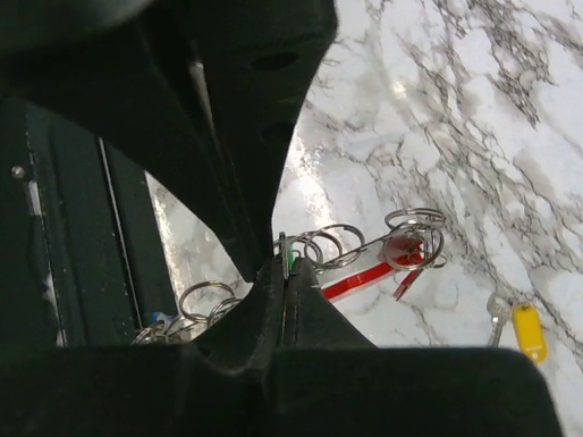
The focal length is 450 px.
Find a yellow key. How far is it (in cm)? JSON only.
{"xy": [526, 321], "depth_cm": 37.6}
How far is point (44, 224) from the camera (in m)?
0.407
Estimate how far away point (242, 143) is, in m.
0.102
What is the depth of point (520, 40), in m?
0.470
